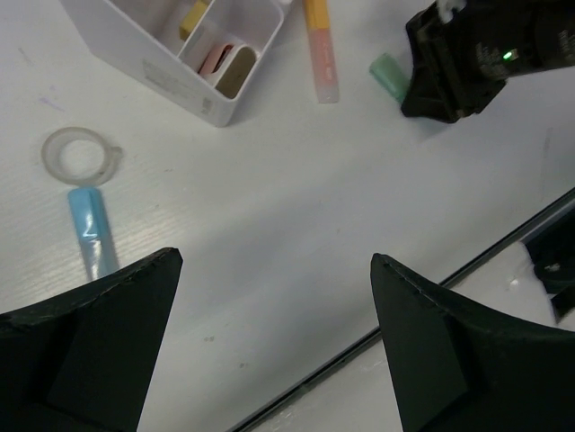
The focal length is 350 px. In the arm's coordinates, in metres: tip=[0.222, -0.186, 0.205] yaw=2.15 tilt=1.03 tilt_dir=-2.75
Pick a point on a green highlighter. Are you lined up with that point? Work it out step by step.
Green highlighter: at (388, 73)
Where the gripper would land if it went straight down: (221, 259)
Offset right in the image ≈ 0.169 m
Offset up in the image ≈ 0.199 m
Image right, in the arm's axes = (cos(yaw), sin(yaw)) = (cos(2.15), sin(2.15)) = (-0.547, 0.837)
Image up, in the arm's axes = (-sin(yaw), cos(yaw)) = (-0.837, -0.547)
Move = offset right * image right + offset up * image up = 0.169 * (-0.547, 0.837) + 0.199 * (-0.837, -0.547) = (-0.259, 0.033) m
Target = tip + move = (0.222, -0.186) + (-0.259, 0.033) = (-0.037, -0.153) m
Length of the move = sqrt((-0.259)^2 + 0.033^2) = 0.261 m
Lined up (within 0.02 m)? 0.261 >= 0.02, so no
